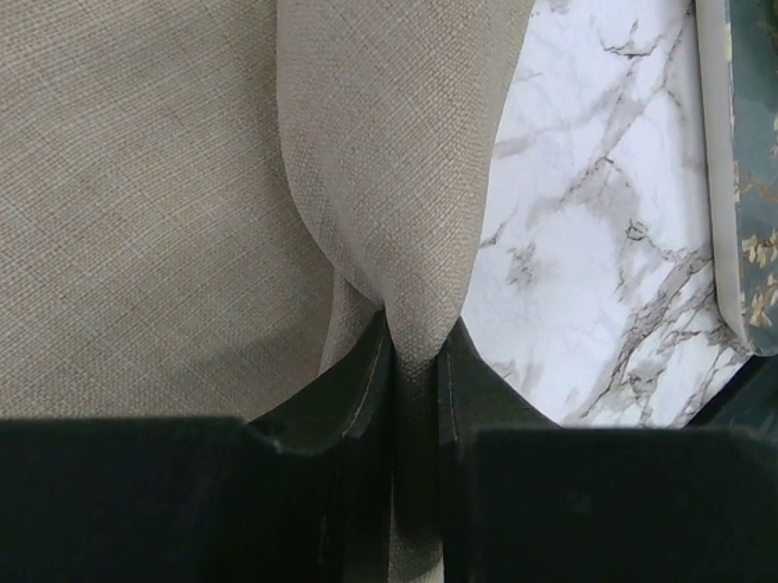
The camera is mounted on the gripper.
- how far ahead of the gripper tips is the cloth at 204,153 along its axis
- 17 millimetres
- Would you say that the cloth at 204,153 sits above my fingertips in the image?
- yes
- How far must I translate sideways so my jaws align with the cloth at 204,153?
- left 49 millimetres
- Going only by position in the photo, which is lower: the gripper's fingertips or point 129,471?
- point 129,471
